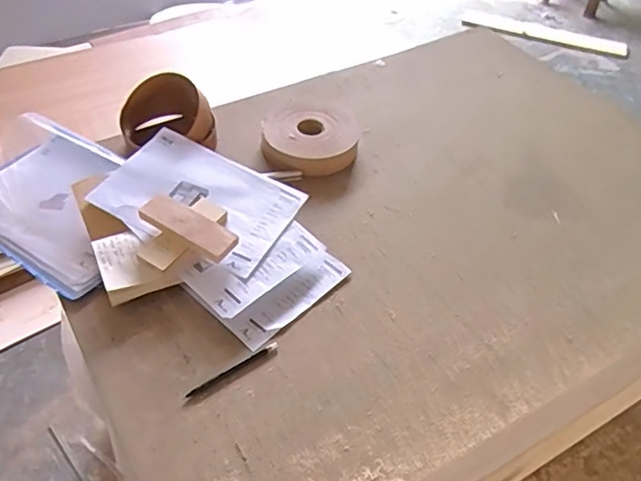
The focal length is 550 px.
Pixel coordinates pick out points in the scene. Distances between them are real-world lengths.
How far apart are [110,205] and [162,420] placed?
0.354 m

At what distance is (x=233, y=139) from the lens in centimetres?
107.5

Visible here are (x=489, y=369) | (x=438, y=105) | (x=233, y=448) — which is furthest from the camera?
(x=438, y=105)

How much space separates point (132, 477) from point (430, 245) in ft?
1.872

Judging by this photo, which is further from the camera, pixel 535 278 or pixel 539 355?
pixel 535 278

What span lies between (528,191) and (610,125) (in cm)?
35.0

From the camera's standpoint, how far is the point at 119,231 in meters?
0.843

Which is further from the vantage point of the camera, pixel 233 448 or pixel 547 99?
pixel 547 99

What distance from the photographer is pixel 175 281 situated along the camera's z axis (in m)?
0.803

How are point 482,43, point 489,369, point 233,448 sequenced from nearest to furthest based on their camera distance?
point 233,448 → point 489,369 → point 482,43

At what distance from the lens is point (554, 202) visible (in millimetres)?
1018

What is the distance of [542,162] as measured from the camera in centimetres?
110.9

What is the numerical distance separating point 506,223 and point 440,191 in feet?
0.436

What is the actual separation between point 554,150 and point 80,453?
1384 mm

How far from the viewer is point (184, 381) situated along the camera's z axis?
0.711m

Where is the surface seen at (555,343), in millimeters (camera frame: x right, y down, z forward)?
(342, 149, 801)

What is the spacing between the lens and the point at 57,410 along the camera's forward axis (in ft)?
4.983

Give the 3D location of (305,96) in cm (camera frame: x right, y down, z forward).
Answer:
(-3.2, -31.2, 118.7)

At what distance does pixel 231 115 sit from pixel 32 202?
412mm

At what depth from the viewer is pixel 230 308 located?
769 millimetres

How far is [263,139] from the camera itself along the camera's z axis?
105.0 cm

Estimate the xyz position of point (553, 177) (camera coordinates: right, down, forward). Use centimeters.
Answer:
(45.3, -12.2, 107.3)
